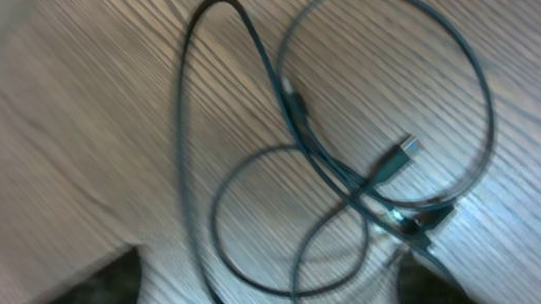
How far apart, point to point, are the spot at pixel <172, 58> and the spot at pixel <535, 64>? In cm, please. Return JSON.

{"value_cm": 27}

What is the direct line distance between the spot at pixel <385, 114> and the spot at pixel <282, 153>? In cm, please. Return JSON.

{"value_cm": 8}

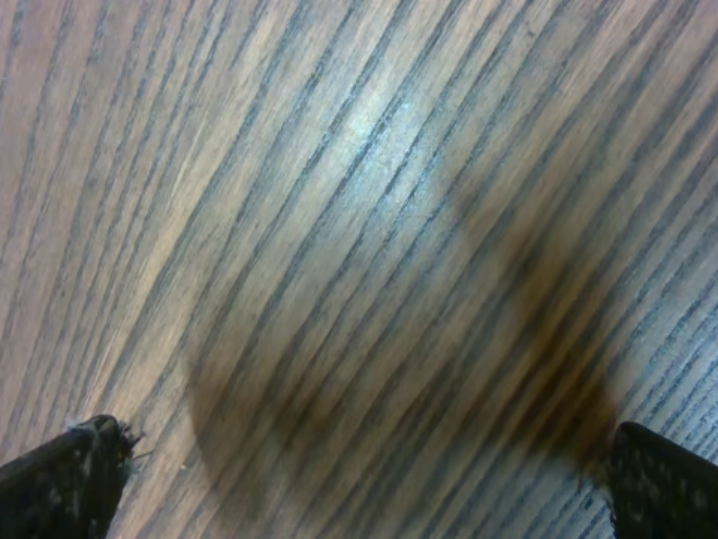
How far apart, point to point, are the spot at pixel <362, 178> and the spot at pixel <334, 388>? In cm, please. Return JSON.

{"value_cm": 5}

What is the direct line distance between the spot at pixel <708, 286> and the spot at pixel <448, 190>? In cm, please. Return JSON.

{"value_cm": 5}

